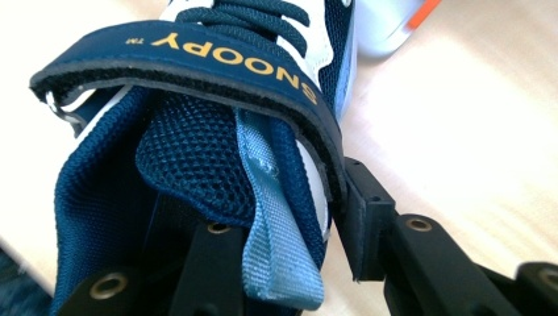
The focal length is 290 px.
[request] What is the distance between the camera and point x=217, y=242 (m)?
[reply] about 0.064 m
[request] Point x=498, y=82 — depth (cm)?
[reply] about 20.0 cm
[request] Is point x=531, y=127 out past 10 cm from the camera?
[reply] yes
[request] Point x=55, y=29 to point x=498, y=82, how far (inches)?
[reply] about 12.4 in
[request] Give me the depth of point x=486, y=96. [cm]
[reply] about 20.0 cm
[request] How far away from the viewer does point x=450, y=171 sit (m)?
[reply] about 0.195 m
